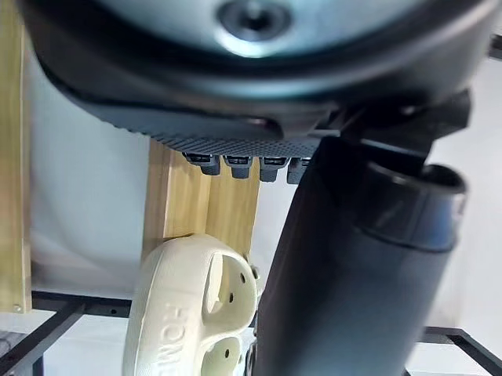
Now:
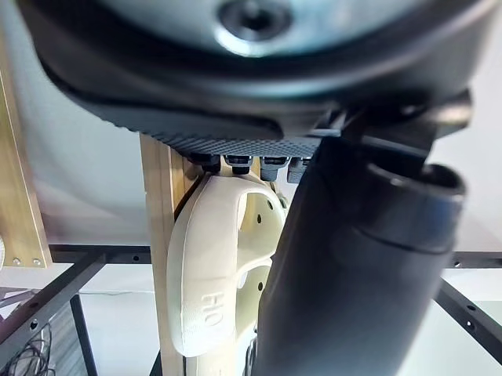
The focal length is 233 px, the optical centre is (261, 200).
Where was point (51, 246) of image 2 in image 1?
[34, 292]
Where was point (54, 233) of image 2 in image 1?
[40, 280]
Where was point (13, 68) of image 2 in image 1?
[33, 137]
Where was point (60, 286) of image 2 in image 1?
[41, 336]
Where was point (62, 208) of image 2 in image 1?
[52, 258]
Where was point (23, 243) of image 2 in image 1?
[10, 289]
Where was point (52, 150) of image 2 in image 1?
[55, 207]
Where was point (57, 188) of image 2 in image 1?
[52, 239]
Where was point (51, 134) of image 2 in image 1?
[57, 193]
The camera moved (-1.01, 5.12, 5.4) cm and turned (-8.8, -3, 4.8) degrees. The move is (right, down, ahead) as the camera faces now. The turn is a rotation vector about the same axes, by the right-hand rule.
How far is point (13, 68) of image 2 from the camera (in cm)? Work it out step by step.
Same point in image 1: (33, 137)
Lens distortion: too large to triangulate
Depth by eye ≈ 28.8 cm
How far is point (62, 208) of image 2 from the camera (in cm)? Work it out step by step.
Same point in image 1: (52, 258)
Lens distortion: small
Without the rotation = (52, 258) rotated by (8.8, 3, -4.8) degrees = (82, 235)
Disparity in y = 235 - 208 = 27 px
Pixels from centre = 235 - 200 = 35 px
Depth = (focal length · move down - pixels from centre · move ahead) / disparity = (233 · 5.12 - 35 · 5.4) / 27 = (1192.96 - 189) / 27 = 1003.96 / 27 = 37.2 cm
